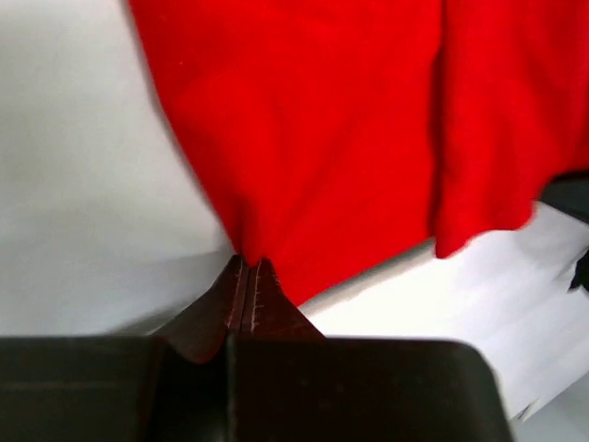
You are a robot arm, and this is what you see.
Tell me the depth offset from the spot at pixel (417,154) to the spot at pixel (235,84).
Approximately -5.5 cm
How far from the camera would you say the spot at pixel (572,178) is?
Approximately 20.4 cm
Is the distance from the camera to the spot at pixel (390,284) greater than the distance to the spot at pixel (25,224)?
Yes
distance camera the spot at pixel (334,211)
Approximately 15.4 cm
